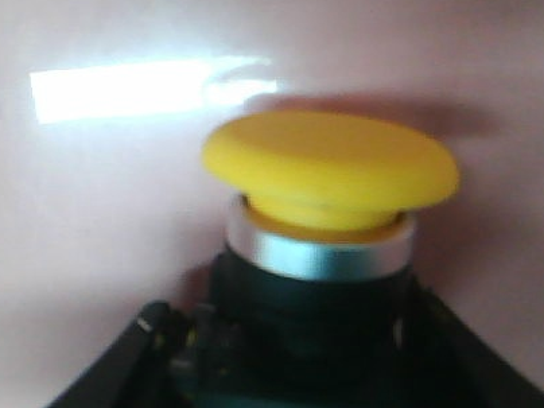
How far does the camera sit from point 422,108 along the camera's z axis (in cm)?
12.8

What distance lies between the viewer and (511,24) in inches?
4.84

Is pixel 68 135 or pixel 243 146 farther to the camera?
pixel 68 135

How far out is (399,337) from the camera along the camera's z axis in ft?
0.32

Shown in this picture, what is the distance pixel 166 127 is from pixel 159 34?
18mm

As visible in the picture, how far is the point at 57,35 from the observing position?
0.421ft

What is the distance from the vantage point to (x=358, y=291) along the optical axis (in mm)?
94

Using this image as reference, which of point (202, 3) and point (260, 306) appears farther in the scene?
point (202, 3)

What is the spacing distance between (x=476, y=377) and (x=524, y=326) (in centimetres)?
5.9

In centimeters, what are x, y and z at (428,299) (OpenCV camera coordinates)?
(2.5, 1.5, 10.7)

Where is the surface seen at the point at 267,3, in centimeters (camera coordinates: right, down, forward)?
(-0.1, -3.8, 12.4)

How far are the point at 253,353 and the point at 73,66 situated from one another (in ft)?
0.22

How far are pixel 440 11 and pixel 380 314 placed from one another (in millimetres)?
59

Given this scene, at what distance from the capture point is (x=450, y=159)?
10.0cm

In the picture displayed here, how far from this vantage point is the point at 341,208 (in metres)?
0.09

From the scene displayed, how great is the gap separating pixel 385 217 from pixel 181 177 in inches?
2.04

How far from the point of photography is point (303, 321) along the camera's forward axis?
94 mm

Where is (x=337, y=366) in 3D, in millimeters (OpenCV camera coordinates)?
(9, 23, 97)

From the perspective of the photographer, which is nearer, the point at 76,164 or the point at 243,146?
the point at 243,146

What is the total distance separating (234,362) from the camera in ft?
0.33
